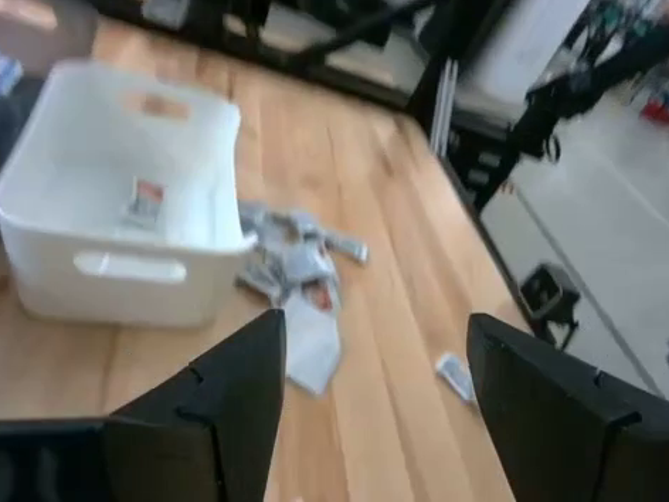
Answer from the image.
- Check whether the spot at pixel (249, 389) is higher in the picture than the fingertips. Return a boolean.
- False
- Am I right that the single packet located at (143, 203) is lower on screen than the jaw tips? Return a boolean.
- False
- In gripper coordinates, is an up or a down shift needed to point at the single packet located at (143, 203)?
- Down
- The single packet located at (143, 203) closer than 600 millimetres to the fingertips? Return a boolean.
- True
